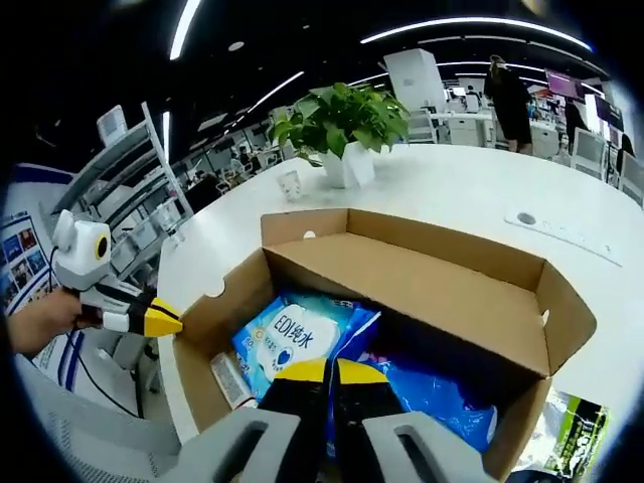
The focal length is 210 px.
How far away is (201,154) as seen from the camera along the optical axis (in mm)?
4824

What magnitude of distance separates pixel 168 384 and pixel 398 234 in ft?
1.397

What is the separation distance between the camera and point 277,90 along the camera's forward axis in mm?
4264

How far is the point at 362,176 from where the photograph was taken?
56.3 cm

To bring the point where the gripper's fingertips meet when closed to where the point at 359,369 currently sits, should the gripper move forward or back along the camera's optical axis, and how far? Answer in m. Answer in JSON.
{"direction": "back", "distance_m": 0.038}

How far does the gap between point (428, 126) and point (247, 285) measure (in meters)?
3.205

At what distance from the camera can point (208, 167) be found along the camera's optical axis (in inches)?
199.48

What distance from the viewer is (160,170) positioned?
1.304 m

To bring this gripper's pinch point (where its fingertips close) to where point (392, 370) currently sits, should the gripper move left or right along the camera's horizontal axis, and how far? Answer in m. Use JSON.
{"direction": "right", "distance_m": 0.032}

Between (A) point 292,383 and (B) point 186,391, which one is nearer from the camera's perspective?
(A) point 292,383

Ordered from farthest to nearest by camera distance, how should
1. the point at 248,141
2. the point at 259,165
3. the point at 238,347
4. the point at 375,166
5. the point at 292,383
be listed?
1. the point at 248,141
2. the point at 259,165
3. the point at 375,166
4. the point at 238,347
5. the point at 292,383

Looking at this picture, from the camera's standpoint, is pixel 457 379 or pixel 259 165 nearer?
pixel 457 379

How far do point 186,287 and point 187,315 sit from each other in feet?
1.017

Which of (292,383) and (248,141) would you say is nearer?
(292,383)

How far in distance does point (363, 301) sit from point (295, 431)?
10.8cm

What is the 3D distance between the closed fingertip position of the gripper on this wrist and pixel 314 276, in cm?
7.3

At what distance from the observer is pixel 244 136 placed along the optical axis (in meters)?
5.278

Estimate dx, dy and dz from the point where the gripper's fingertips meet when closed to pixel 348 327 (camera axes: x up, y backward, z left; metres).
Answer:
(0.009, -0.009, -0.001)

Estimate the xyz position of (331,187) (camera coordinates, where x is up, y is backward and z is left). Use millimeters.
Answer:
(220, -634, -3)

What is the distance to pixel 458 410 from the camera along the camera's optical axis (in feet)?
0.287

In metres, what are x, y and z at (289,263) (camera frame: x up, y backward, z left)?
(-0.005, -0.213, 0.042)

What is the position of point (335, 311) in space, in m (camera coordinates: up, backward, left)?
(-0.042, -0.165, -0.004)

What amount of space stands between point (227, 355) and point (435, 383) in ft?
0.723

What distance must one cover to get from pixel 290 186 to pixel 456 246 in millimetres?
527

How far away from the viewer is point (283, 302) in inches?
8.59

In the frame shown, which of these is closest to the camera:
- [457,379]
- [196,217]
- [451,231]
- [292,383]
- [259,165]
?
[292,383]

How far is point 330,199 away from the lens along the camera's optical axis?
55.2 centimetres
